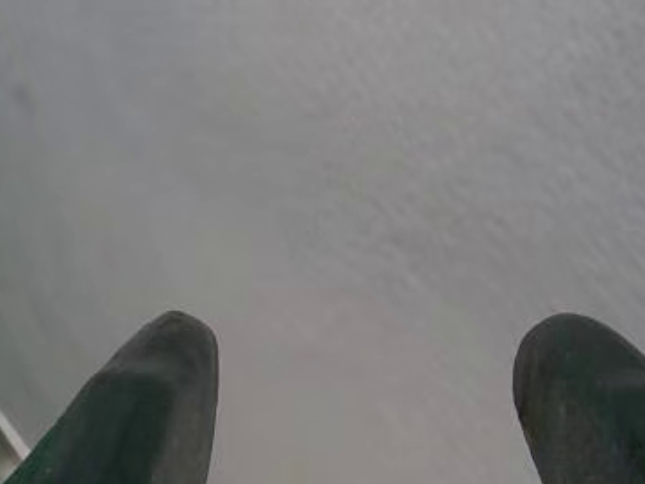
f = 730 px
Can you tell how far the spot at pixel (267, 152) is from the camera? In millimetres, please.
237 mm
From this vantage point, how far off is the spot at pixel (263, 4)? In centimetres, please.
21.3 cm
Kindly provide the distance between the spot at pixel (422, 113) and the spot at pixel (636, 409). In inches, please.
4.6 in
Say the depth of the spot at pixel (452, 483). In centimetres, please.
22.0 cm
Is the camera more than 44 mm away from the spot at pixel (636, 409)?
yes
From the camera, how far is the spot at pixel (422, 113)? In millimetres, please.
179 mm
